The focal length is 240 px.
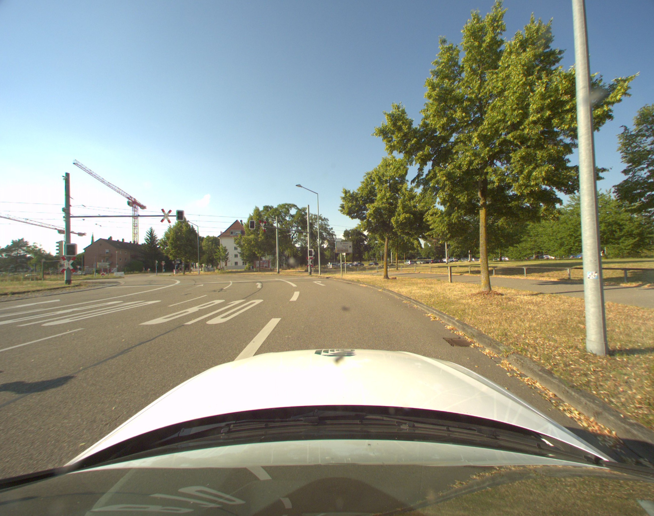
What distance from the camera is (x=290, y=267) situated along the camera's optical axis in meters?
52.9

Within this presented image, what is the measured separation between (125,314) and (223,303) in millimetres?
2941

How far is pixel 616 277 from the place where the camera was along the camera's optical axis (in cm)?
1155

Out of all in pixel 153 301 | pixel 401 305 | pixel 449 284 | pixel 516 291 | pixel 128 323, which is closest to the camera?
pixel 128 323

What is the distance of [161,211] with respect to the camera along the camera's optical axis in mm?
22112

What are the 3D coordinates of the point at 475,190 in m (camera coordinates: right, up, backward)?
(4.88, 2.21, -8.28)

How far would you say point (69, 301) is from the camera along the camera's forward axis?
11128 millimetres

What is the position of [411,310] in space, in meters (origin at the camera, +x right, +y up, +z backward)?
(2.38, -1.58, -7.30)

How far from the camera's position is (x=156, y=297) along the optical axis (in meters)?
11.7

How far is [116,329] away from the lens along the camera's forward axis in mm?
5913

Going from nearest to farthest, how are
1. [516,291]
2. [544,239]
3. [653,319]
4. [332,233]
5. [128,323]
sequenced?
1. [653,319]
2. [128,323]
3. [516,291]
4. [544,239]
5. [332,233]

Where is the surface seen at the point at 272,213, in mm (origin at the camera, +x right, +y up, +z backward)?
(-11288, 8025, -46525)

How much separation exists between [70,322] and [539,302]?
1325 centimetres

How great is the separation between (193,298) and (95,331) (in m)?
5.59

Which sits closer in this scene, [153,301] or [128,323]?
[128,323]

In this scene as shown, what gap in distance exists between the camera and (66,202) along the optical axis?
18.9 metres

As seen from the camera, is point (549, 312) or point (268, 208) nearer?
point (549, 312)

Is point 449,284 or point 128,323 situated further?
point 449,284

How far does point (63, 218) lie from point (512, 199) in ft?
95.6

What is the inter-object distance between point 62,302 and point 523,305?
17.9 m

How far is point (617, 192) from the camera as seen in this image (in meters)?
8.90

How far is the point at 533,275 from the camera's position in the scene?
1542cm

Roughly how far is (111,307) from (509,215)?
49.6 ft
